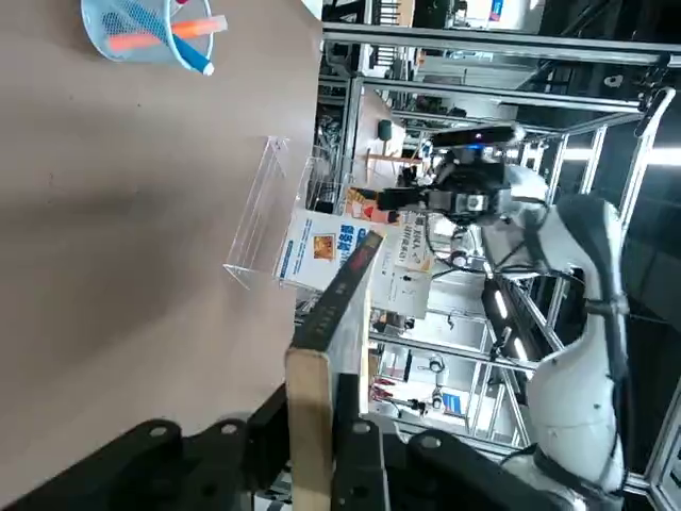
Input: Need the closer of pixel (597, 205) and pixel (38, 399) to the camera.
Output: Pixel (38, 399).
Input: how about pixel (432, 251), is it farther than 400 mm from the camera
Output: Yep.
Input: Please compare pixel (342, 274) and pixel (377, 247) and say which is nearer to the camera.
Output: Pixel (342, 274).
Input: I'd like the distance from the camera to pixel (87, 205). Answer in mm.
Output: About 462 mm.
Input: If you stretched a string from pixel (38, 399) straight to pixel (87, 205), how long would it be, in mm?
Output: About 217 mm.
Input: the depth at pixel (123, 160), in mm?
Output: About 504 mm.
